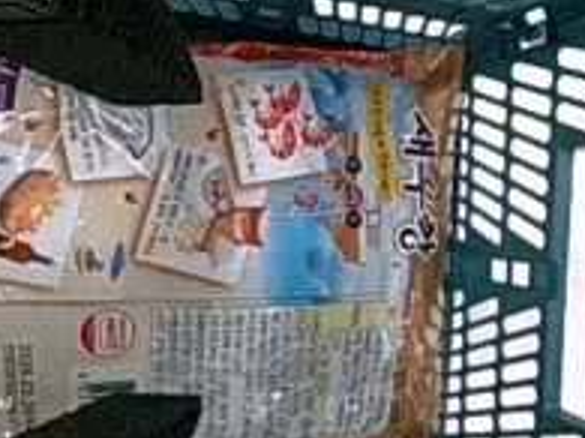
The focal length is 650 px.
<question>Which is the closer of the two, the point at x=280, y=10 or the point at x=553, y=217?</question>
<answer>the point at x=553, y=217</answer>
<question>how far away is the point at x=403, y=427 from the camera in this shot
(in inches)</question>
<answer>10.4 inches</answer>
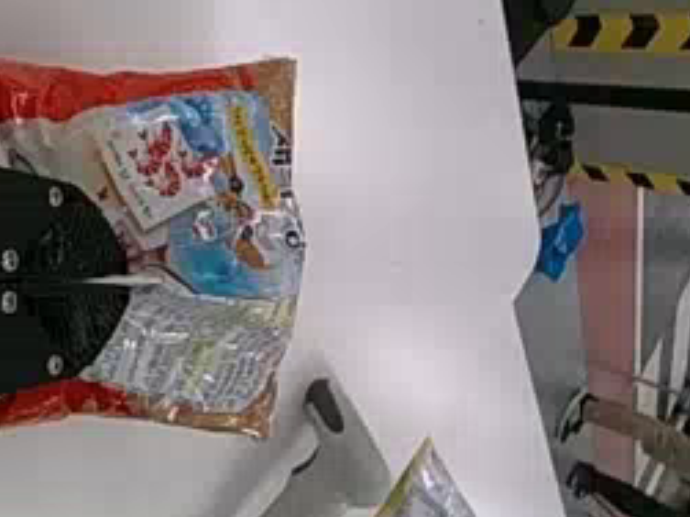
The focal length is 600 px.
<question>Which is the closer of the two, the point at x=540, y=188 or the point at x=375, y=358?</question>
<answer>the point at x=375, y=358</answer>
<question>how far away is the point at x=674, y=177 from the camera in this shot
(in inches)</question>
<answer>94.2 inches</answer>
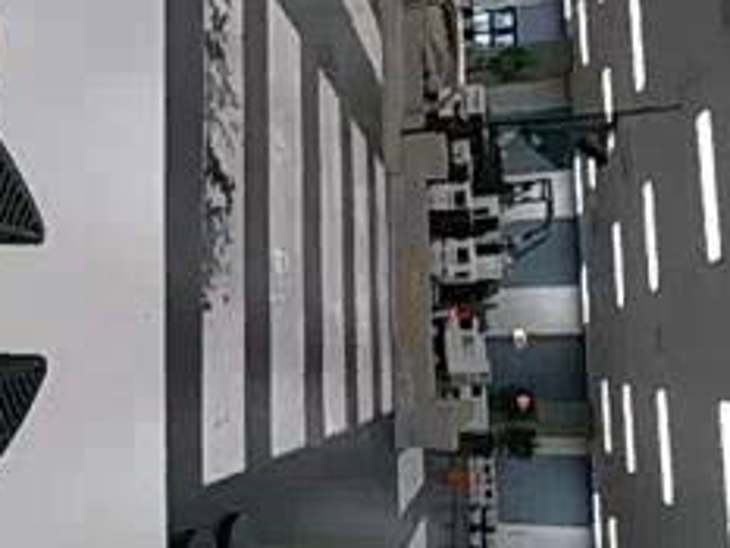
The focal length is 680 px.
<question>Which is the closer of the two, the point at x=568, y=133 or the point at x=283, y=355?</question>
<answer>the point at x=283, y=355</answer>
<question>how far away is the point at x=681, y=17 from the camera in this shot
(in inches)</question>
<answer>264.7 inches</answer>
